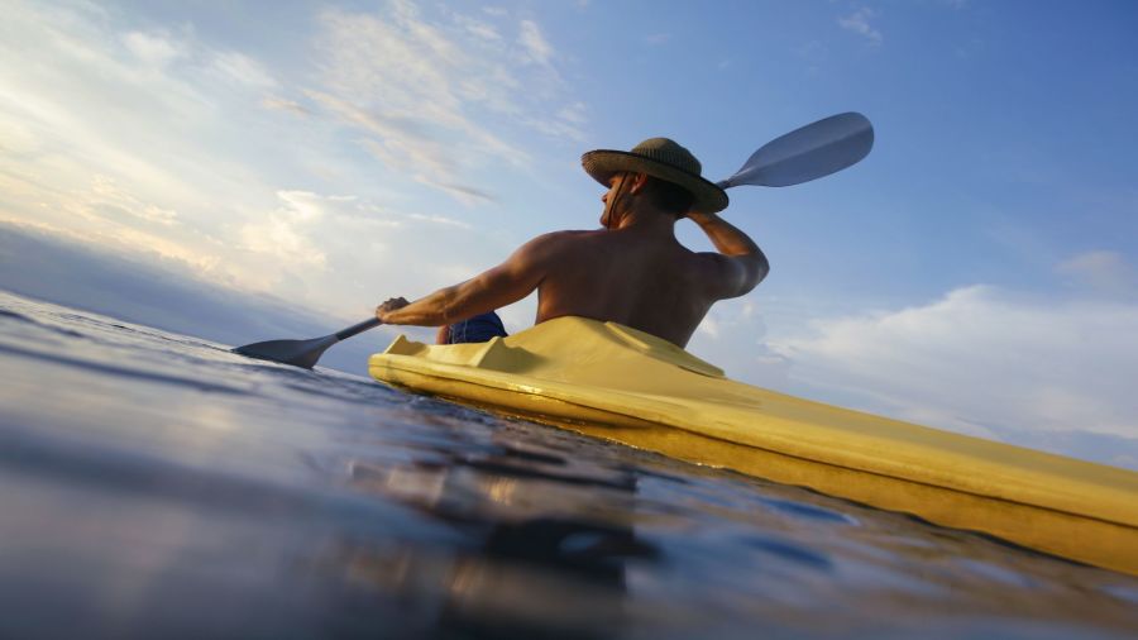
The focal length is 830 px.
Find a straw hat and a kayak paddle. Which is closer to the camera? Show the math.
Straw hat: at (658, 167), depth ≈ 185.6 cm
Kayak paddle: at (764, 172), depth ≈ 271.2 cm
Compare the depths: 185.6 < 271.2
Closer to the camera: straw hat
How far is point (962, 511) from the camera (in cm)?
98.7
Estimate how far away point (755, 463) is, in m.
1.132
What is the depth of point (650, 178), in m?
1.898
